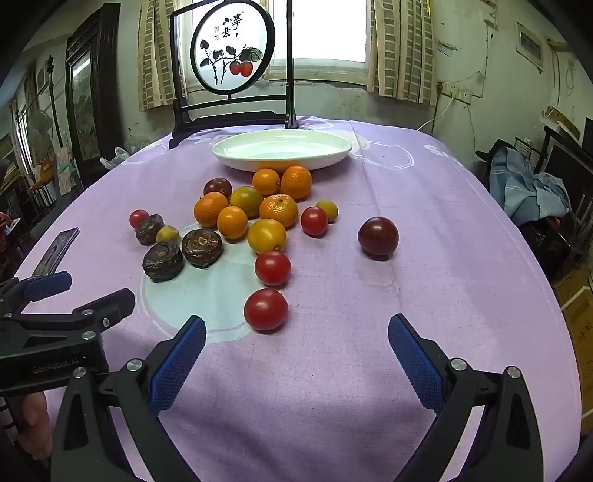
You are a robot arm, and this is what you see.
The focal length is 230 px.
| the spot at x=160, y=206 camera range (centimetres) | 30.3 |
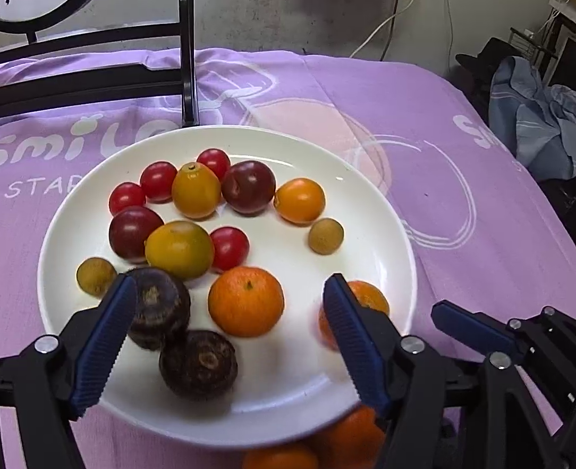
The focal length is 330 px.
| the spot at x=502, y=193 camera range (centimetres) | 32.9 |
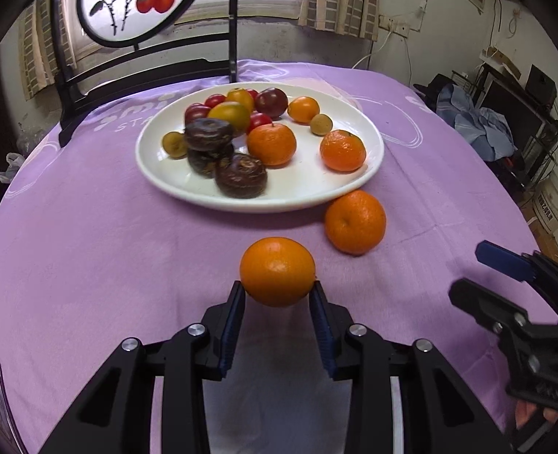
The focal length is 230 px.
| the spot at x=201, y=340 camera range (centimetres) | 7.2 |
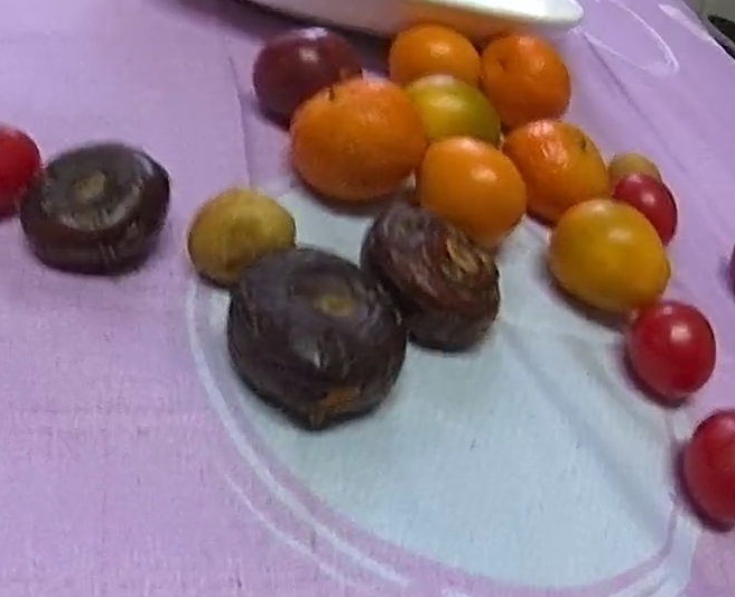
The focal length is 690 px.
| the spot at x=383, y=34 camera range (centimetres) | 30.3 |
